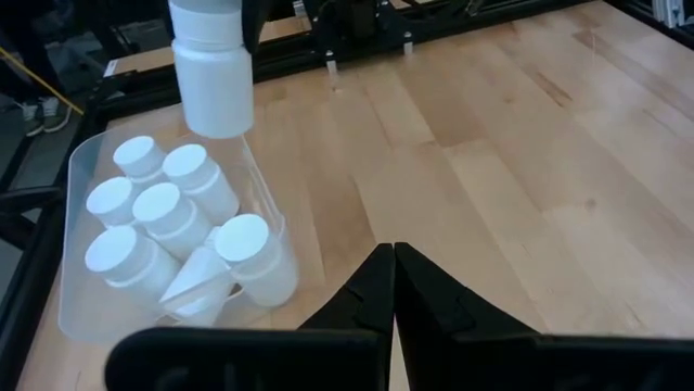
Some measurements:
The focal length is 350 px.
Pick the nearer of the cap @ (138,155) and the white bottle @ (210,53).
The white bottle.

Could you tell me whether the cap @ (138,155) would fit into a gap 5.4 centimetres wide? Write 1 for yes and 0 for no.
1

